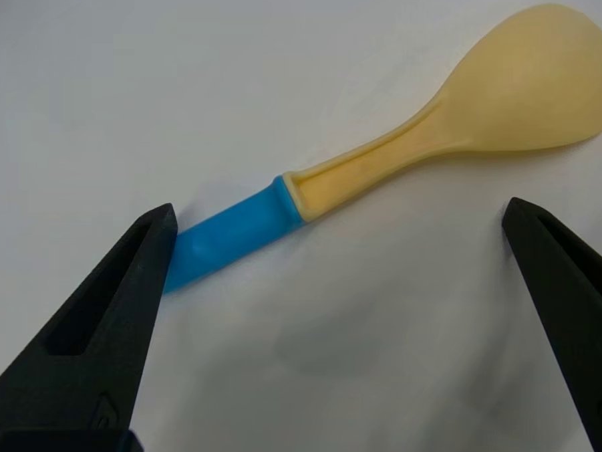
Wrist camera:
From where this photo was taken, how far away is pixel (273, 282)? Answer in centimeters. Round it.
13 cm
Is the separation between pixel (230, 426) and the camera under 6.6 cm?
no
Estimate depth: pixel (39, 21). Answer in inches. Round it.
6 in
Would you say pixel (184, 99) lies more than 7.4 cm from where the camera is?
yes
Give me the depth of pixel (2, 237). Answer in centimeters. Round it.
14 cm
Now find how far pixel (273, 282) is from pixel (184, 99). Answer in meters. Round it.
0.06 m
